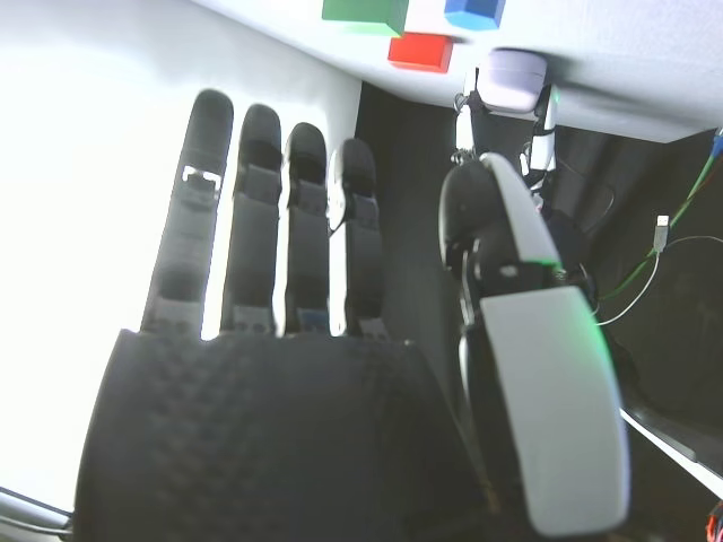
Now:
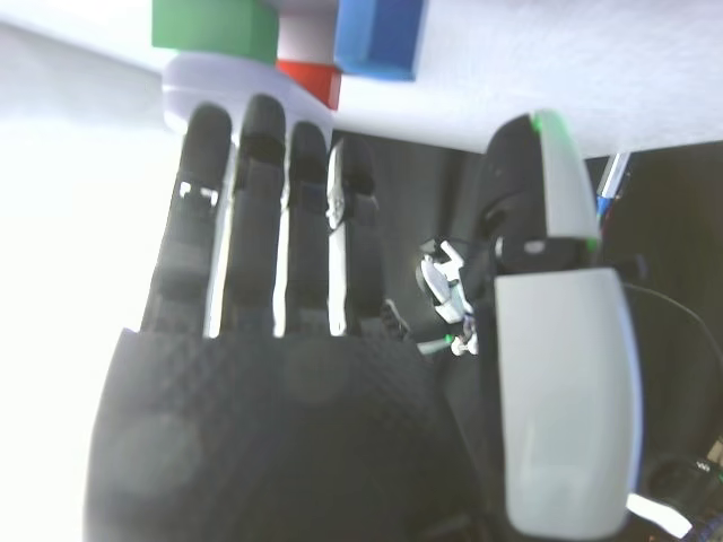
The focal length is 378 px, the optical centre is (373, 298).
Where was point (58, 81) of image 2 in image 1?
[237, 54]
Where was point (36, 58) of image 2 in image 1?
[227, 36]
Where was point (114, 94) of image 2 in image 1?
[273, 67]
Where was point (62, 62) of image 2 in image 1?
[242, 40]
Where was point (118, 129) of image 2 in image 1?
[271, 96]
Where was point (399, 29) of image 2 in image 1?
out of view
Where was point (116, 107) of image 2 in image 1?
[273, 78]
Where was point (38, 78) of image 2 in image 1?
[226, 51]
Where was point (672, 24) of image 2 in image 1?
out of view
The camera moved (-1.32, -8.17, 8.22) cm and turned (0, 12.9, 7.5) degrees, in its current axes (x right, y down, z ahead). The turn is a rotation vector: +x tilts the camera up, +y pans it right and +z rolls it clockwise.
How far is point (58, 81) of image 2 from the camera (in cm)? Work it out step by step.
Same point in image 1: (237, 54)
Lens distortion: too large to triangulate
Depth by eye ≈ 39.3 cm
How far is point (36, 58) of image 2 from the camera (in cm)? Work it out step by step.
Same point in image 1: (227, 36)
Lens distortion: too large to triangulate
Depth by eye ≈ 36.9 cm
